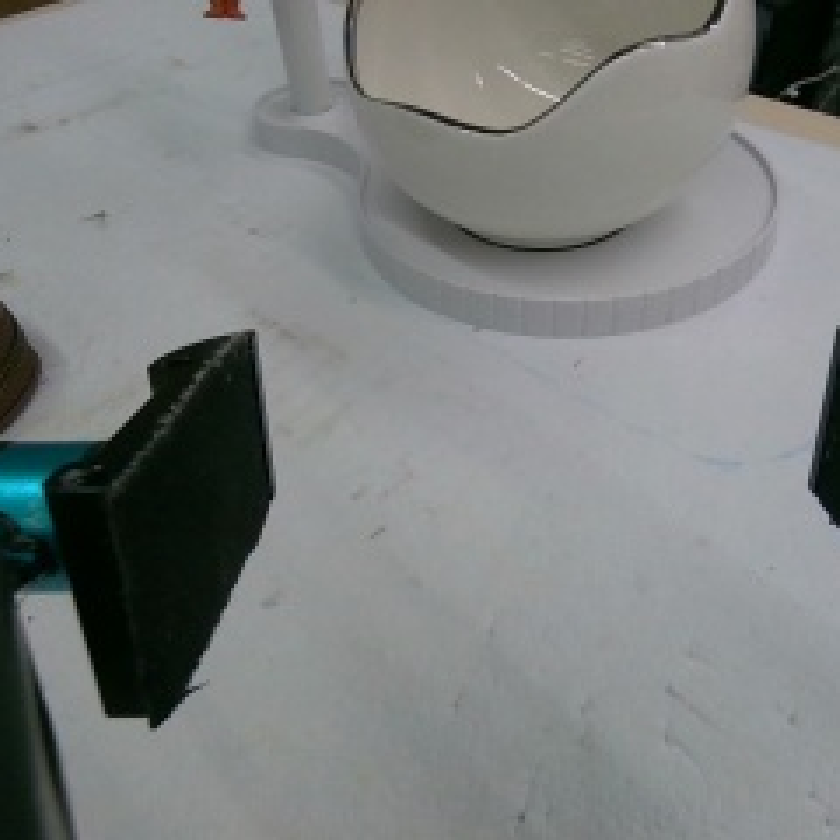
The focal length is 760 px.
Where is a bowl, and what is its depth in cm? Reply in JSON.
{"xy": [561, 127], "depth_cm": 21.0}
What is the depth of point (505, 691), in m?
0.171
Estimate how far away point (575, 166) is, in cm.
22.1
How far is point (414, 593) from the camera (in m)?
0.190
